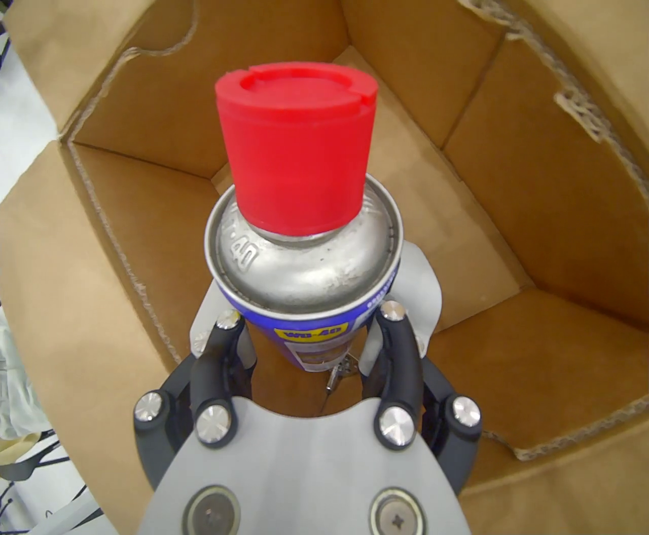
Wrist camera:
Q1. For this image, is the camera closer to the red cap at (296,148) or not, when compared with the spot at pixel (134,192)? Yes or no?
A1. Yes.

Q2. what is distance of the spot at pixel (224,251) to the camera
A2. ~73 mm.

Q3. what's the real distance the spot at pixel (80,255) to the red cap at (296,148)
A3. ~188 mm.

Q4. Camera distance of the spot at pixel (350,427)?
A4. ~56 mm.

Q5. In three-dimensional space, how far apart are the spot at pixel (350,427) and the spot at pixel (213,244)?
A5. ~64 mm.

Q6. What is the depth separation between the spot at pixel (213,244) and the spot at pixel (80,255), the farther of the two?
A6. ~75 mm.

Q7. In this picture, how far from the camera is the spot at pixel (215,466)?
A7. ~49 mm.

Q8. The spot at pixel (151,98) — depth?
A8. ~172 mm.

